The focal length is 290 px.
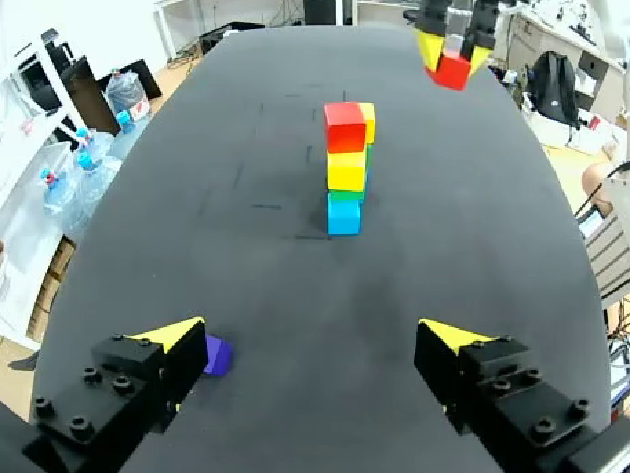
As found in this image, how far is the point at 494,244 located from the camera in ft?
0.90

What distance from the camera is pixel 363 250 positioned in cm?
28.3

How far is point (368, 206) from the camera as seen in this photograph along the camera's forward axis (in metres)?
0.31

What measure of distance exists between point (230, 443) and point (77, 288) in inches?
10.09

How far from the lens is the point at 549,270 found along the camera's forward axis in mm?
251

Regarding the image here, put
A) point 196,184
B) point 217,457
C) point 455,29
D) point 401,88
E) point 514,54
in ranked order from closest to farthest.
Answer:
point 217,457 < point 196,184 < point 401,88 < point 514,54 < point 455,29

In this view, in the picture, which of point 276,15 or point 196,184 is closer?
point 196,184

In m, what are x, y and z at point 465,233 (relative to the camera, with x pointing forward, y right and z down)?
(0.286, 0.163, -0.001)

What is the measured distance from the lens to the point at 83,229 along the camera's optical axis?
1.00 m

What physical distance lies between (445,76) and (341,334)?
9.64 inches

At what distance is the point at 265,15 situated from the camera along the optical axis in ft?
8.05

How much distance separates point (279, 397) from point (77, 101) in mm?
1839

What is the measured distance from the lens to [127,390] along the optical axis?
0.178 feet

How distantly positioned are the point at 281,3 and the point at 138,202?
3.13 meters

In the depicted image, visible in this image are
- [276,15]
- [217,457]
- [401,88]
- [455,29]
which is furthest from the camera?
[276,15]

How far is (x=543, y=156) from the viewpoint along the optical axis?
1.136 ft

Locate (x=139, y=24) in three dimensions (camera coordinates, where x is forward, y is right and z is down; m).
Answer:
(1.746, -1.601, -1.905)

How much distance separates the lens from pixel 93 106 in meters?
1.28

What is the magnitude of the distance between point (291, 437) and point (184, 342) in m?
0.17

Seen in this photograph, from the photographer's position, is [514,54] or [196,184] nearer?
[196,184]

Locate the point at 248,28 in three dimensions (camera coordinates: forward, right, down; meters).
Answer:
(2.231, -0.639, -2.006)

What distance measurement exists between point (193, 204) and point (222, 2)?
130.85 inches

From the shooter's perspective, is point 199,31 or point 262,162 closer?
point 262,162
